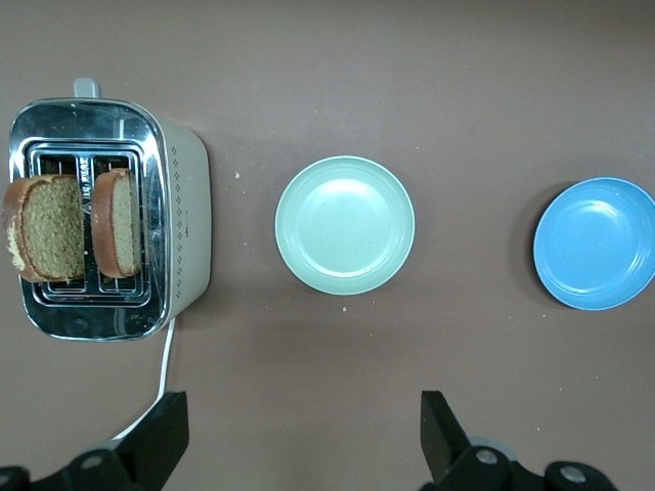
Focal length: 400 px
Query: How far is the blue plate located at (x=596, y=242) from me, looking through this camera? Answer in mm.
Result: 588 millimeters
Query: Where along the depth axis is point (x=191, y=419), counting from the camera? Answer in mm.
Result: 622 millimeters
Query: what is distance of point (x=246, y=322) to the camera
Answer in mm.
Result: 603 millimeters
